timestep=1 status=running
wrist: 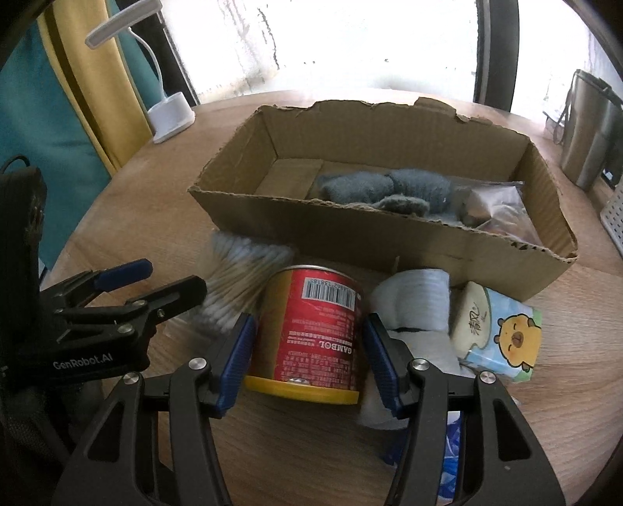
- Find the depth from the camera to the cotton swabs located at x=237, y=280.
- About 15.0 centimeters.
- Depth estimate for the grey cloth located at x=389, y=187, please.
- The grey cloth located at x=389, y=187 sits about 15.0 centimeters away.
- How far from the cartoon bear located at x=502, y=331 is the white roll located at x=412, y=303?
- Roughly 6.1 centimeters.
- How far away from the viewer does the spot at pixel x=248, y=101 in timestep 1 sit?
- About 42.0 centimeters from the camera.
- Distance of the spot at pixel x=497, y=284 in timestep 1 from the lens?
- It's 11.4 centimeters away.
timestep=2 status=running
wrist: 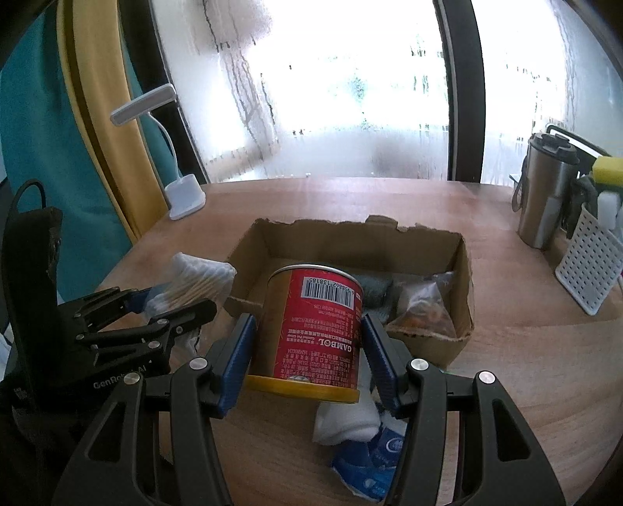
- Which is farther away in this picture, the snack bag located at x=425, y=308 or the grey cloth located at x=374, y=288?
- That would be the grey cloth.
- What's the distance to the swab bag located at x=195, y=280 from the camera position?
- I'd estimate 17.6 centimeters.
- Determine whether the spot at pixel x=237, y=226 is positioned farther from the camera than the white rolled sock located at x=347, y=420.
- yep
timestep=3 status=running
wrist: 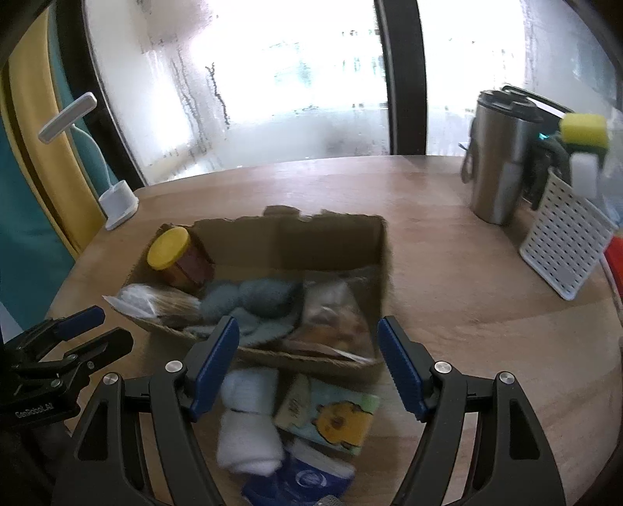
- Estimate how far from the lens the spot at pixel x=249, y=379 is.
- Estimated at 15.7 centimeters.
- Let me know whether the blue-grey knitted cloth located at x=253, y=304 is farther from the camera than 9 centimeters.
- yep
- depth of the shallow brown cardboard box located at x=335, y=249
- Estimated at 22.4 centimeters.
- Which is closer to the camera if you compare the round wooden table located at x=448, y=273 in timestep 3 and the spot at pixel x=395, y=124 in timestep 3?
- The round wooden table located at x=448, y=273 in timestep 3, by the look of it.
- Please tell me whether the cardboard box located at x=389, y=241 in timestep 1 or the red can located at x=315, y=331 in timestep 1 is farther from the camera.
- The cardboard box is further.
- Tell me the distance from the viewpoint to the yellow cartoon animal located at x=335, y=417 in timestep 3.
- Estimated at 13.4 centimeters.
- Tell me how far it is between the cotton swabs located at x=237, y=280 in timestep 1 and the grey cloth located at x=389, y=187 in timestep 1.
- Straight line: 11.8 centimeters.
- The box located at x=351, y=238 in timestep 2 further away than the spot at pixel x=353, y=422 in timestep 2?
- yep
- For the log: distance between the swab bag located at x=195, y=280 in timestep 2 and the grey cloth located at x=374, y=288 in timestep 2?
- I get 16.4 centimeters.
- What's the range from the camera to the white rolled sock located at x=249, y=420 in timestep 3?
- The depth is 13.3 centimeters.
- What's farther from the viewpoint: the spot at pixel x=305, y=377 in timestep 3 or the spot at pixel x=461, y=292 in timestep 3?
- I'd go with the spot at pixel x=461, y=292 in timestep 3.
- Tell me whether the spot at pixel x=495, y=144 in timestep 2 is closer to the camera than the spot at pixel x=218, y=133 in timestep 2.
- yep
